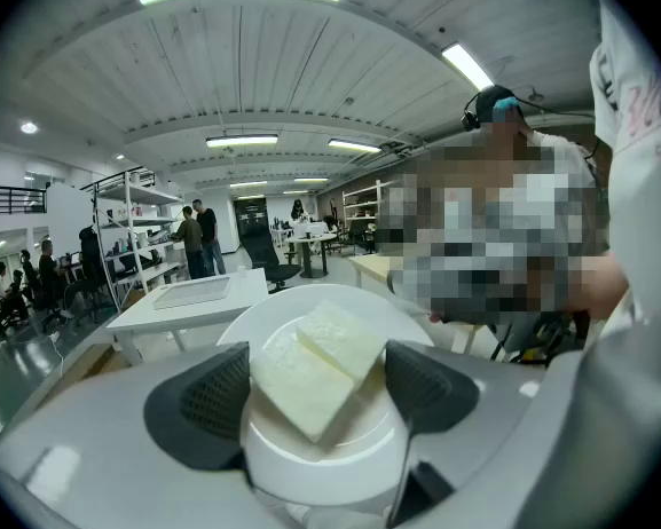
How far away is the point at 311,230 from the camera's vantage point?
2.47m

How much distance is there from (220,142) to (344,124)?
1795 millimetres

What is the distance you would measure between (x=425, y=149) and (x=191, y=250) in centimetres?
432.7

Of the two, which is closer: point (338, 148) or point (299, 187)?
point (338, 148)

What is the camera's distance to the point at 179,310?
0.50 m

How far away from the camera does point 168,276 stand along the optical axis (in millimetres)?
1834

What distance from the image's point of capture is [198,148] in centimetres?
220.6

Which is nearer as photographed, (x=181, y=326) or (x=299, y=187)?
(x=181, y=326)

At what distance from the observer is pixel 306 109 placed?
183.4cm

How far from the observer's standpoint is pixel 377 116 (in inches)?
82.37

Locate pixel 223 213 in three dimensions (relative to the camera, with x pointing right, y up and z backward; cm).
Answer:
(-314.5, 151.4, -447.3)

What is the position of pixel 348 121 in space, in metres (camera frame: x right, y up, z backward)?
(0.305, 2.177, -2.181)

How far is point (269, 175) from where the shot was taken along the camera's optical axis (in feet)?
14.67

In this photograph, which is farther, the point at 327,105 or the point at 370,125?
the point at 370,125

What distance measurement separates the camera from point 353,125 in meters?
2.22

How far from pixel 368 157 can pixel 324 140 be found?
121.0 cm

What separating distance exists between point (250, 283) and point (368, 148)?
3030 mm
